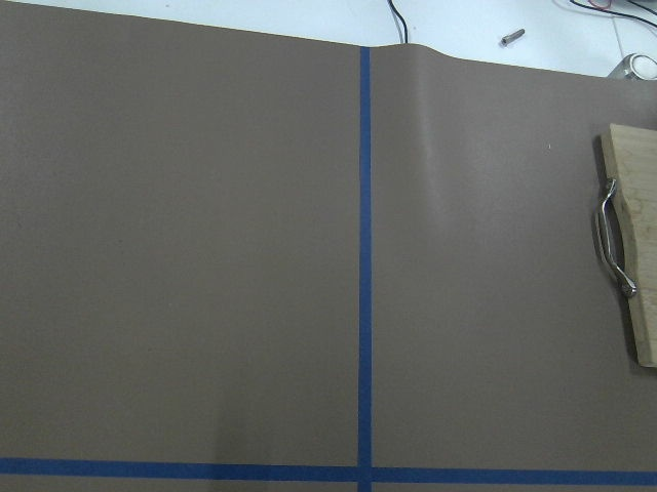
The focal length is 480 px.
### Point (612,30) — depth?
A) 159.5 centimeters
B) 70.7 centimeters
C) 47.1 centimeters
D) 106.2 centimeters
B

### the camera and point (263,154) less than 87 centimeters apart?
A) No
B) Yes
B

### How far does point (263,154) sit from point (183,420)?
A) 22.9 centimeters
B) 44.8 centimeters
A

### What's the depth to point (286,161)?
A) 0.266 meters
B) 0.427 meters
B

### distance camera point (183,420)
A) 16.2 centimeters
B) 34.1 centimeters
B

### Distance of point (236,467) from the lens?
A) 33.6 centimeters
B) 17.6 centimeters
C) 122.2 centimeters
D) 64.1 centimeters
A

